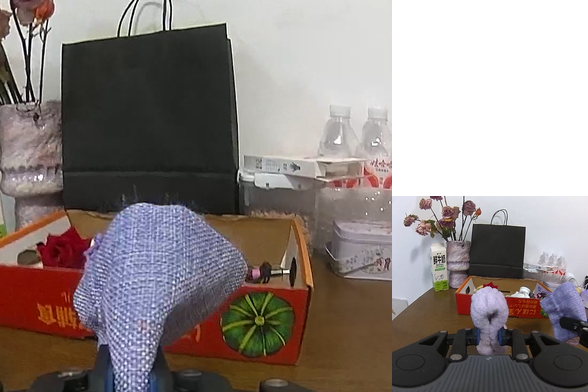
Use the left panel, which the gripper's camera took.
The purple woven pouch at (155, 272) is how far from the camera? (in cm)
13.0 centimetres
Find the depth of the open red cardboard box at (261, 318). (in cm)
29.7 centimetres
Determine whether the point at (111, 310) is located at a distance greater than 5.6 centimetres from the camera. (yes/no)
yes
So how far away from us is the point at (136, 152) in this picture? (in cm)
55.0 centimetres
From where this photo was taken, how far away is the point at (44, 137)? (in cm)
57.0 centimetres
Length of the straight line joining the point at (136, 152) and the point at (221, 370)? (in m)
0.340 metres
